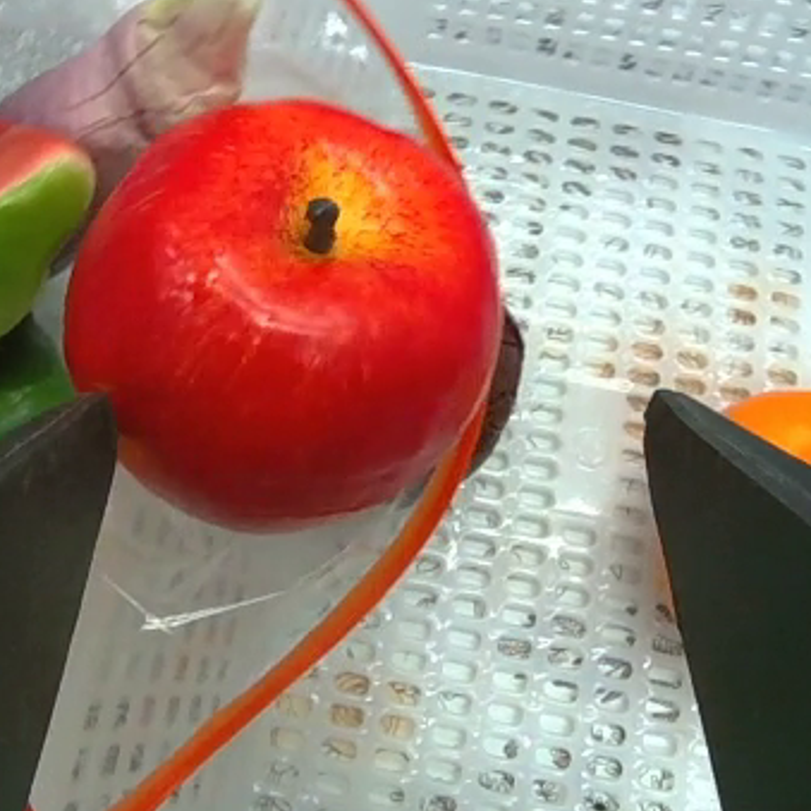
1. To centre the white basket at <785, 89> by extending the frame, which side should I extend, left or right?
Right.
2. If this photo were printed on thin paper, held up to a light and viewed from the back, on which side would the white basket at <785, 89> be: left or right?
Left.
